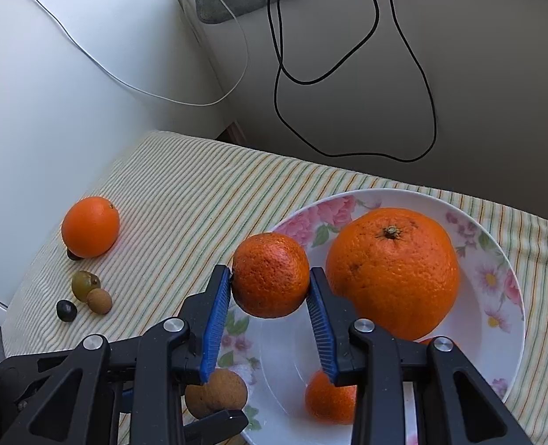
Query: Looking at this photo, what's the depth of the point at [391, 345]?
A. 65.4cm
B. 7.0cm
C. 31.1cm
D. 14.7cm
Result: B
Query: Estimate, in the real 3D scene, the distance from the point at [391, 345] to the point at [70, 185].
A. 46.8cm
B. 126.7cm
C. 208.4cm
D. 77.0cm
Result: A
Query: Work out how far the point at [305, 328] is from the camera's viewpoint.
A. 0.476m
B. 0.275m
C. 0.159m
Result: C
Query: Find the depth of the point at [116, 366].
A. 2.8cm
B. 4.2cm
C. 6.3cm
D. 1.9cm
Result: C
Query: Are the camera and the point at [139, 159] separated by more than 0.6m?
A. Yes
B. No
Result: B
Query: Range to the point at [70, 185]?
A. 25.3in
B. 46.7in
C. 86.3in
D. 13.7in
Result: D
